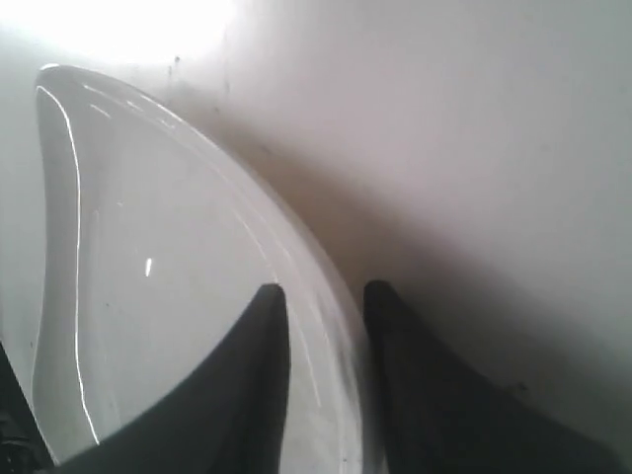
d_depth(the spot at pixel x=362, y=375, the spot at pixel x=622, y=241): 2.5 cm
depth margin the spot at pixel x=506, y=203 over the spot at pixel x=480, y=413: 2.1 cm
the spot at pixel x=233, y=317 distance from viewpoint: 14.6 cm
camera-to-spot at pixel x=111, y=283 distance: 20.4 cm
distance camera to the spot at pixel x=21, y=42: 28.1 cm
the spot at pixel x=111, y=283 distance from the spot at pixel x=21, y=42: 17.0 cm
